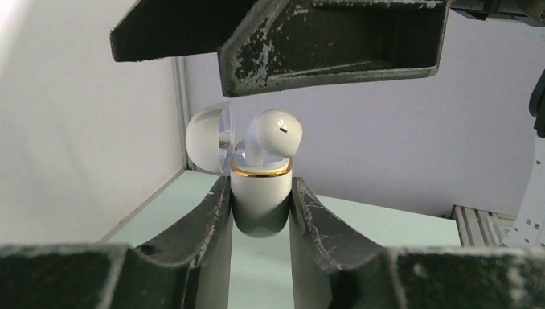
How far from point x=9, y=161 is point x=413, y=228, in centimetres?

Around 77.8 centimetres

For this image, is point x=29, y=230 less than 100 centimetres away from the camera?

Yes

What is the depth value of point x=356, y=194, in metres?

Around 0.916 metres

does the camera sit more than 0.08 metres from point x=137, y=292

No

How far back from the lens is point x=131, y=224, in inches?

Around 30.6 inches

